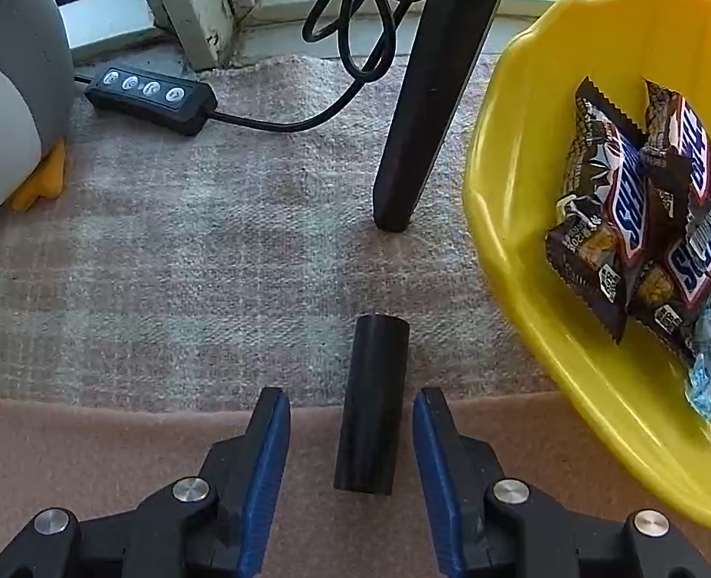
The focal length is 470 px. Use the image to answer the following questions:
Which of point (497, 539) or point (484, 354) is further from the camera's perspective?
point (484, 354)

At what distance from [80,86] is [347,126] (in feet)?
0.469

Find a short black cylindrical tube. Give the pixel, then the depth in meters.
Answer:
[375,406], 0.131 meters

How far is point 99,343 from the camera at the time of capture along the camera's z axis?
154 mm

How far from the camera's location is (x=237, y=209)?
0.550 feet

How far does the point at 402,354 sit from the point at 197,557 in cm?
8.6

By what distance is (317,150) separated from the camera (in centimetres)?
17.4

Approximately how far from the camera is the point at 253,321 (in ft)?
0.503

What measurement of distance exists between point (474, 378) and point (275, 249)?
78 millimetres

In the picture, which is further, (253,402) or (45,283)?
(45,283)

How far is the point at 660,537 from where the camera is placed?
0.062 metres

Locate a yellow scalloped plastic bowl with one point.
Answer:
(616,39)

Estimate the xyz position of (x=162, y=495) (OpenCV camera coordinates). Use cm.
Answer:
(-3.5, 3.8, 7.6)

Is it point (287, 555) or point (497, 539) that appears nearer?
point (497, 539)

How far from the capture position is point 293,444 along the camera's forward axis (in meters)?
0.138

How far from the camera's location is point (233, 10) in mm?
188

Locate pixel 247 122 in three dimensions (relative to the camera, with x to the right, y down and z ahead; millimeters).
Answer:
(-43, -66, 177)

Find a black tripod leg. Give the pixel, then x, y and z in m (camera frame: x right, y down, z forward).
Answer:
(448,16), at (0.025, -0.072, 0.109)

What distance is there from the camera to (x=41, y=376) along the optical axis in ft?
0.493

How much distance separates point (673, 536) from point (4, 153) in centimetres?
23.9
